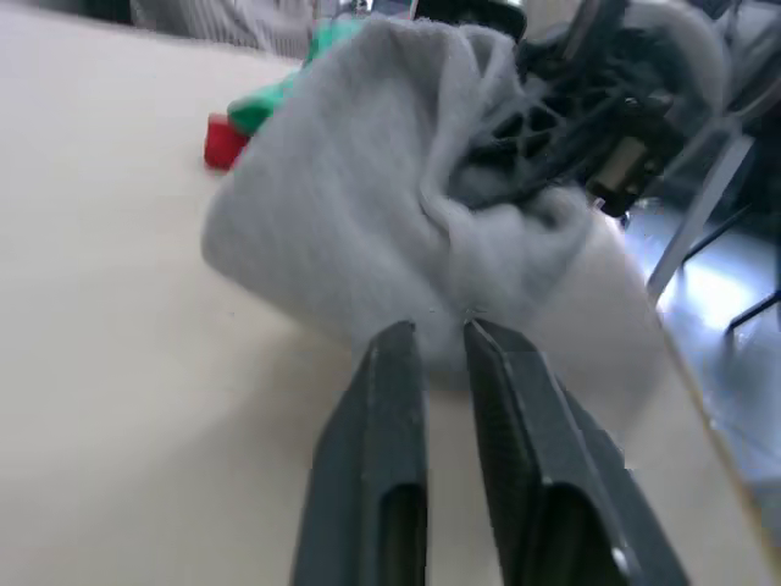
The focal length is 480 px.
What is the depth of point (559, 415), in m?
0.065
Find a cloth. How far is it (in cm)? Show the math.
Location: (334, 220)
Endpoints: (283, 104), (559, 278)
Span in the image = √((559 - 283)² + (278 - 104)²) = 326 px
Physical span ≈ 8.0 cm
Depth = focal length · physical span / span in the image = 480 · 8.0 / 326 = 11.8 cm
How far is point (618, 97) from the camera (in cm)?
14.7
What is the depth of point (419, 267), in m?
0.113
